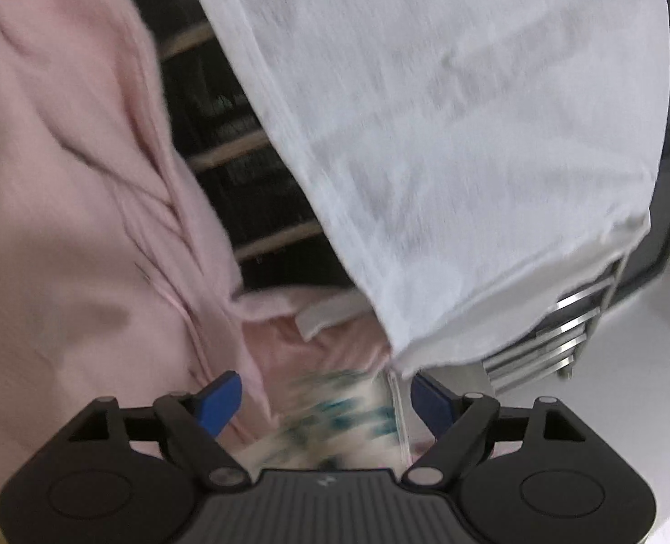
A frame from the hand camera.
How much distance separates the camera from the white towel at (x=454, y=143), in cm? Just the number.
30.6

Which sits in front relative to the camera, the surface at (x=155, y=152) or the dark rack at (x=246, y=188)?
surface at (x=155, y=152)

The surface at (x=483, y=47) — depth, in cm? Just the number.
25.3

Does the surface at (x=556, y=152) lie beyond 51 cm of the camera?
No.

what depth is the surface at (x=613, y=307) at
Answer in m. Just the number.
1.066

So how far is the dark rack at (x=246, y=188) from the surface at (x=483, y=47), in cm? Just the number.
30.0

